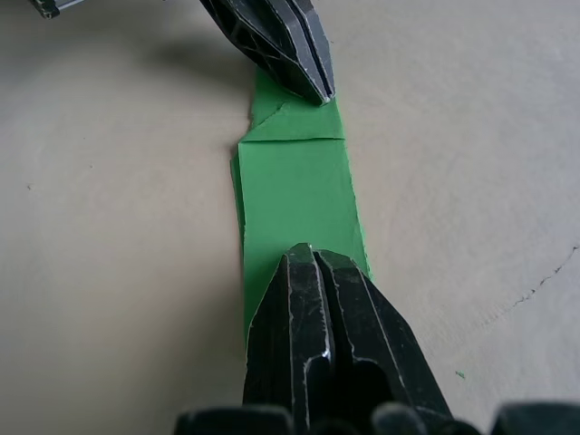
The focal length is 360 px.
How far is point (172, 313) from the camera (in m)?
0.105
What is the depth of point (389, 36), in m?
0.154
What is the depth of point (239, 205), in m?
0.119
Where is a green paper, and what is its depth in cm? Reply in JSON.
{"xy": [291, 174], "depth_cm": 12.3}
